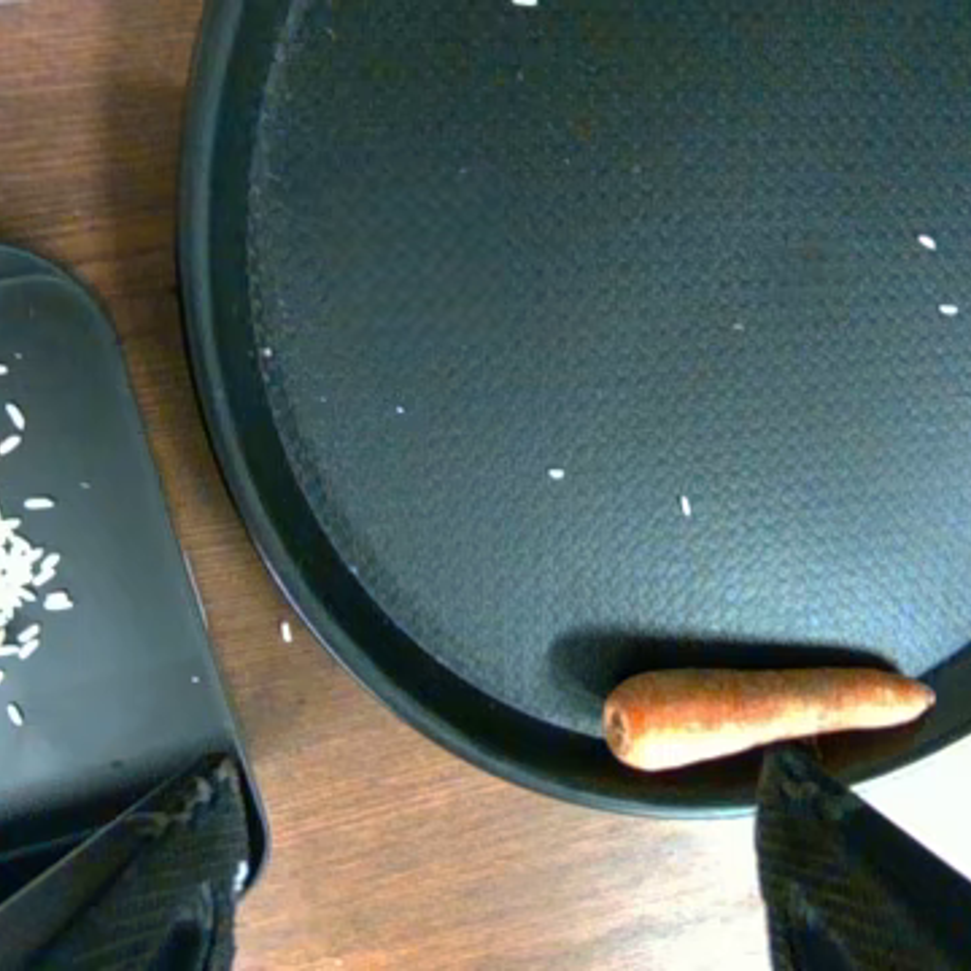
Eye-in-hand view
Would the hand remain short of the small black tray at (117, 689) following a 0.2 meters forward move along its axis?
No
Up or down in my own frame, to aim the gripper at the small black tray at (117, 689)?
Down
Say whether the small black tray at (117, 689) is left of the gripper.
Yes
